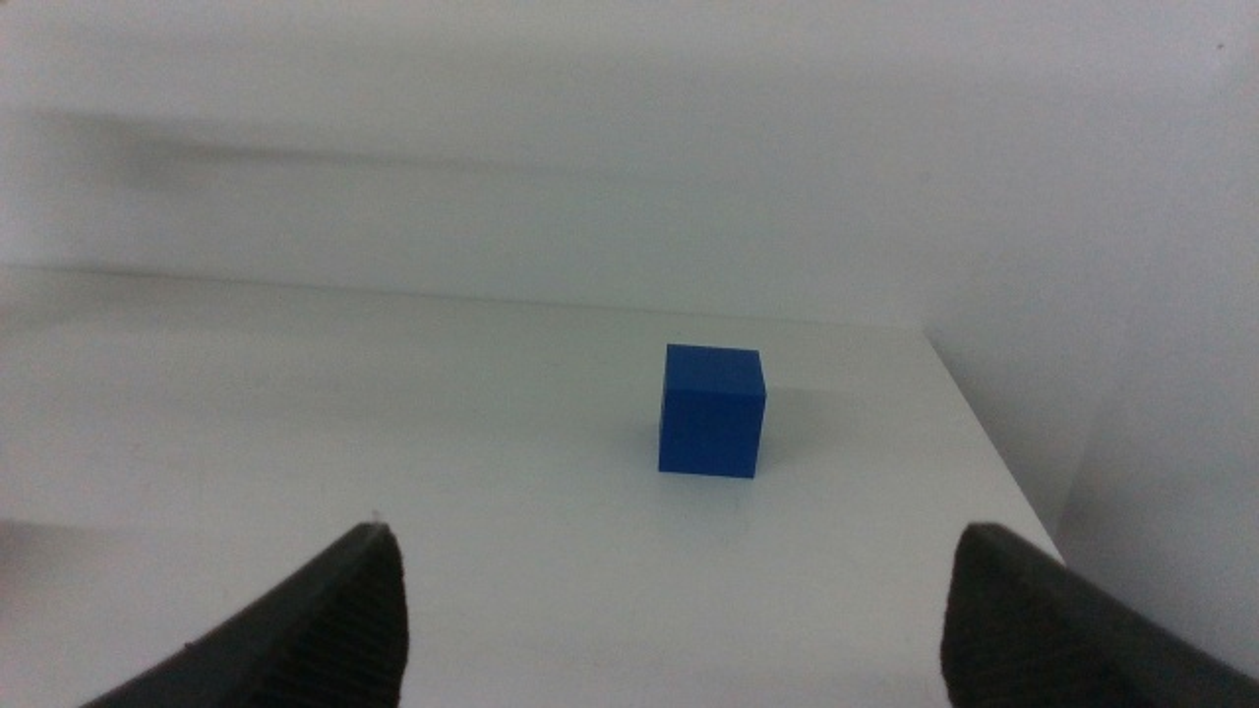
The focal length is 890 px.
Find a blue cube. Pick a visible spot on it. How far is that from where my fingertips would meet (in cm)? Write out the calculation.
Where the fingertips would meet: at (679, 589), depth ≈ 11.9 cm
Blue cube: at (713, 412), depth ≈ 44.1 cm
Ahead = object depth - fingertip depth = 44.1 - 11.9 = 32.2 cm
Right of the fingertips ≈ 3.5 cm
Down from the fingertips ≈ -0.2 cm
Straight-line distance = √(ahead² + right² + down²) = √(32.2² + 3.5² + (-0.2)²) = 32.4 cm
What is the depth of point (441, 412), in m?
0.504
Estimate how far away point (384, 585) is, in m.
0.107
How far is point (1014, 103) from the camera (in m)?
0.584
